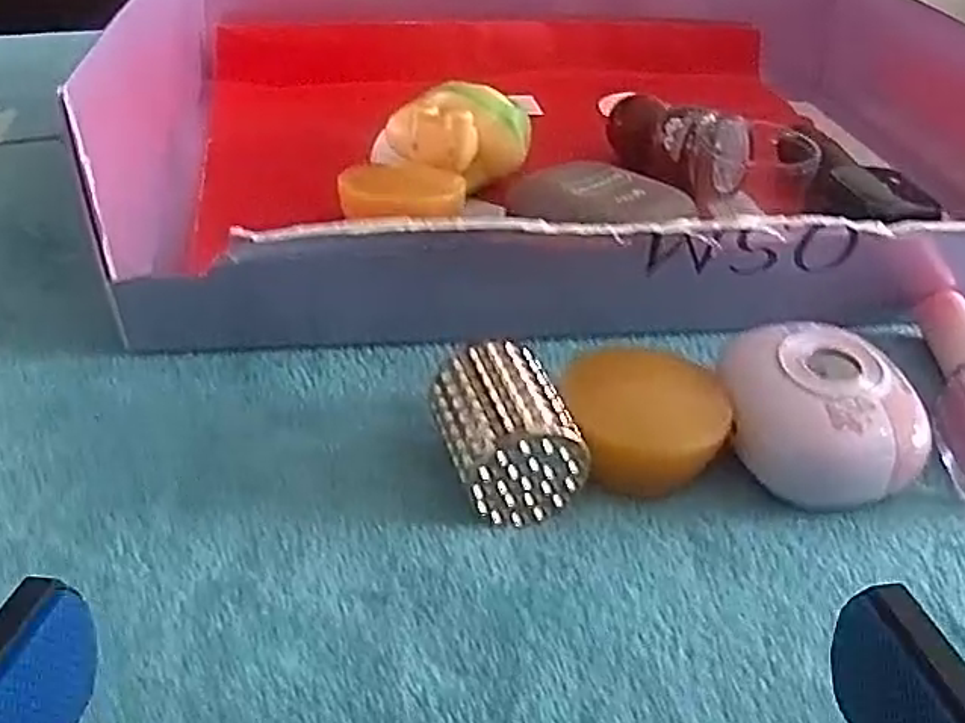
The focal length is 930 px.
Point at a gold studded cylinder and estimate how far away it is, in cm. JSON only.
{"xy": [508, 434], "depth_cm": 17.2}
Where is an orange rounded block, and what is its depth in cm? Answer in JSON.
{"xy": [645, 419], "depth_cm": 18.7}
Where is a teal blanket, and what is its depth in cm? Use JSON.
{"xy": [14, 454], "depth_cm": 18.8}
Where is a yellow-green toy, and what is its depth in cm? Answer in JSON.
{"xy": [453, 132], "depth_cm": 28.4}
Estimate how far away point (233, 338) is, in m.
0.221
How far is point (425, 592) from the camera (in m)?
0.166
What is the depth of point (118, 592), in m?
0.159
